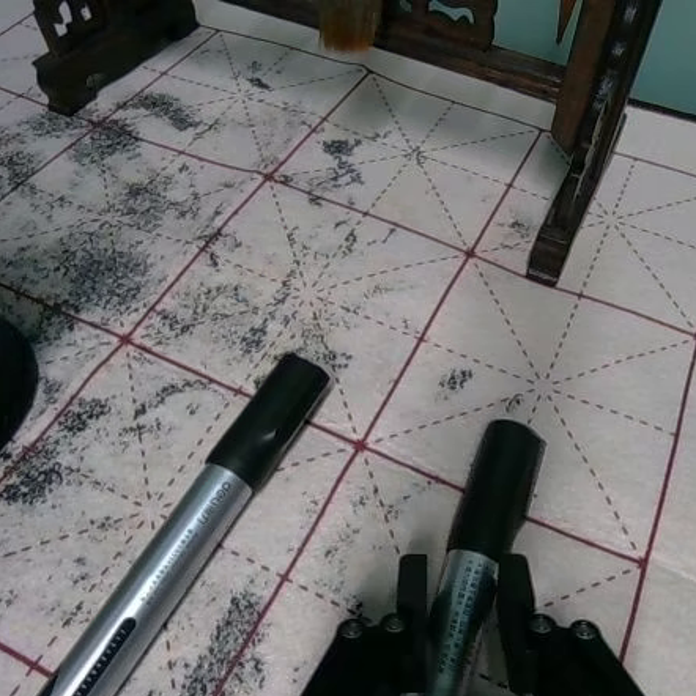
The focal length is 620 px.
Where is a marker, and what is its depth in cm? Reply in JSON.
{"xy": [246, 455], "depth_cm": 19.1}
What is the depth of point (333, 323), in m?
0.238
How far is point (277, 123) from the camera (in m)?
0.303
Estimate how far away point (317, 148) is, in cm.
29.4
